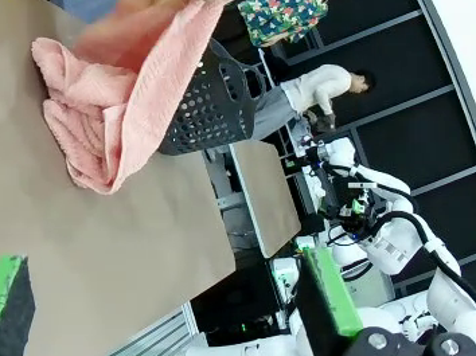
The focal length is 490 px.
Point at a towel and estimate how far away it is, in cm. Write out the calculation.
Location: (117, 86)
Edge pixels: (36, 40), (176, 106)
Apparent size = sqrt((176 - 36)**2 + (106 - 40)**2) = 155 px
Actual size ~ 23.4 cm
Depth = focal length * actual size / apparent size = 490 * 23.4 / 155 = 74.0 cm
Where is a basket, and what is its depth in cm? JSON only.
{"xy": [215, 110], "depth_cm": 96.5}
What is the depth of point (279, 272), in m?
2.02
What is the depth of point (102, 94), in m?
0.70
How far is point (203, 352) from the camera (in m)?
1.09
